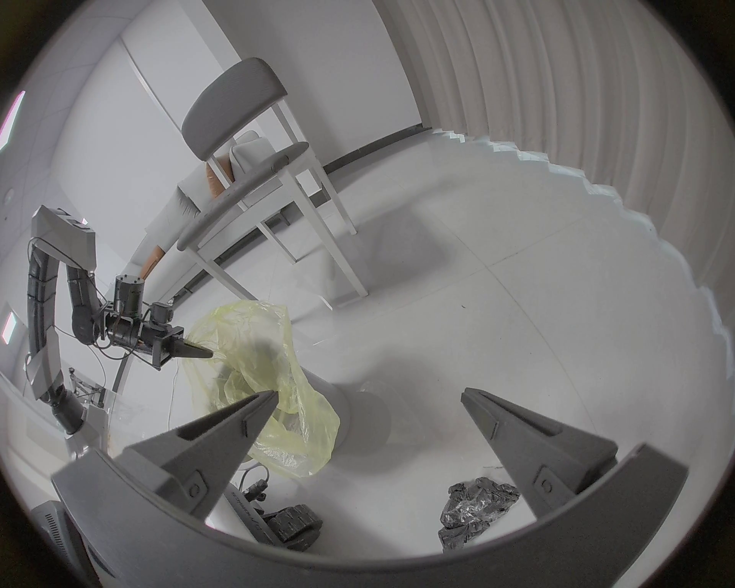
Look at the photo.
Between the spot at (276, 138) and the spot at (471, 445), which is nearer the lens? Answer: spot at (471, 445)
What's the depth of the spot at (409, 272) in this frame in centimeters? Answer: 60.7
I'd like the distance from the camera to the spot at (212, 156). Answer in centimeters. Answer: 52.9
